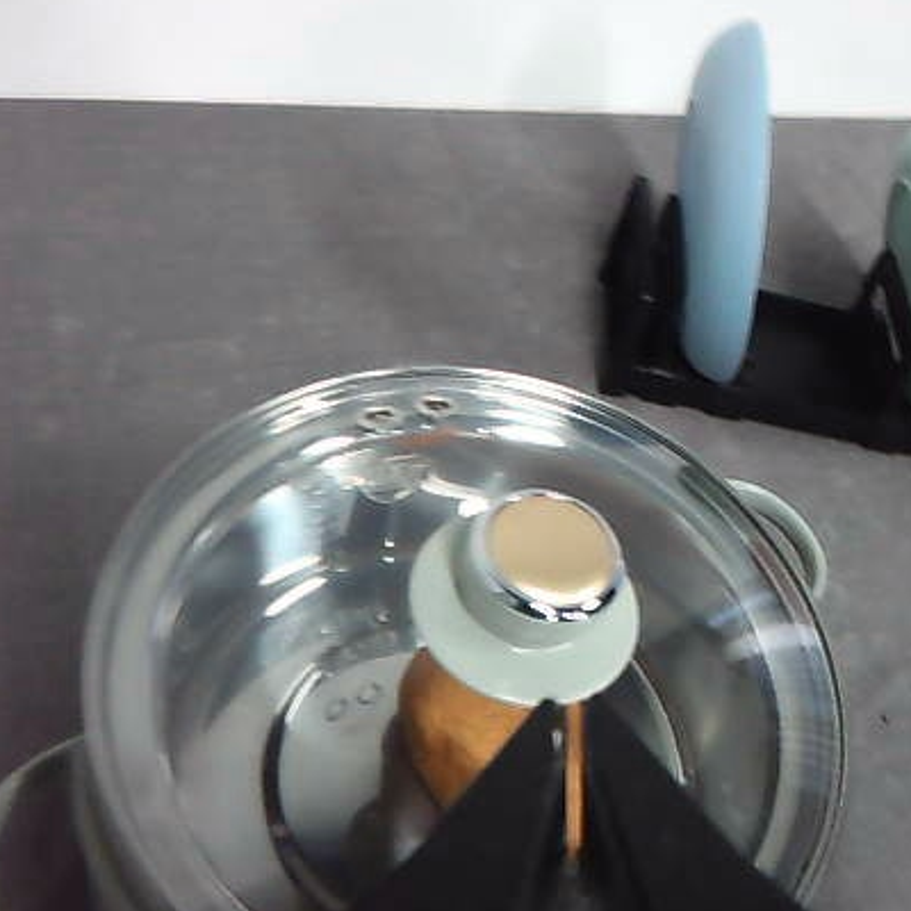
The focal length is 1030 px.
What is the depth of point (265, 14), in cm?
68.9
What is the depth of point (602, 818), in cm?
9.9
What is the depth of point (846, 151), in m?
0.945
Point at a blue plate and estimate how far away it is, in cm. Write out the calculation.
Pixel: (727, 124)
Opposite edges: (724, 33), (724, 381)
Size in pixels = 381 - 33 = 348 px
Actual size ≈ 18.8 cm
Depth = focal length × actual size / size in pixels = 1030 × 18.8 / 348 = 55.6 cm
